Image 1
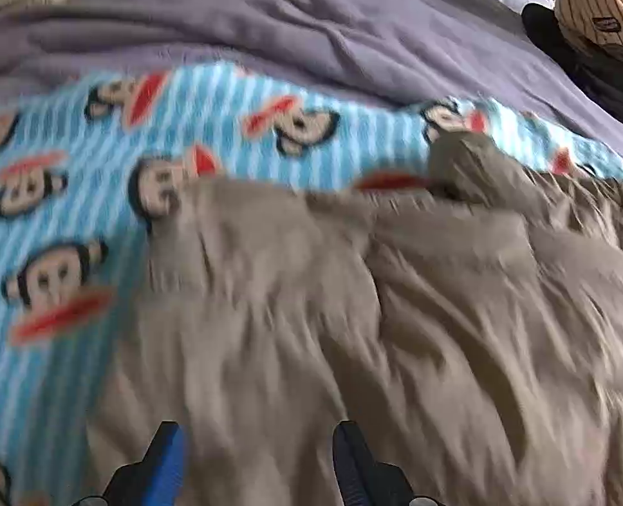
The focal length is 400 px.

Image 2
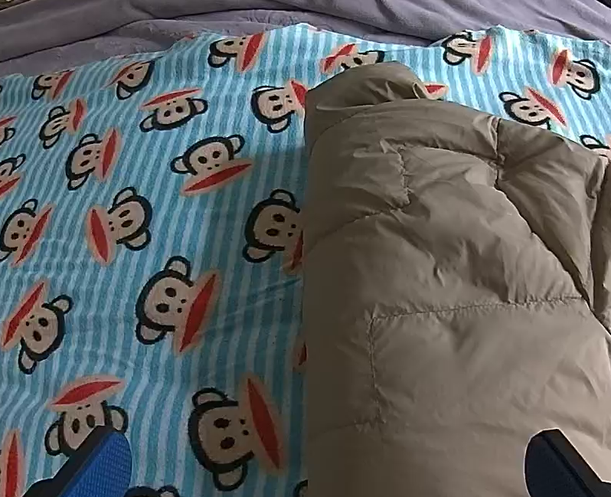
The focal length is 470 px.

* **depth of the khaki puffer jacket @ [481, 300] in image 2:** 25.4 centimetres
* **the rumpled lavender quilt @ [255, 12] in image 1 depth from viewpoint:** 41.6 centimetres
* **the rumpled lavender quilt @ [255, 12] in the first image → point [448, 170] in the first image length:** 32.4 centimetres
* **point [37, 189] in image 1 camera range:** 25.2 centimetres
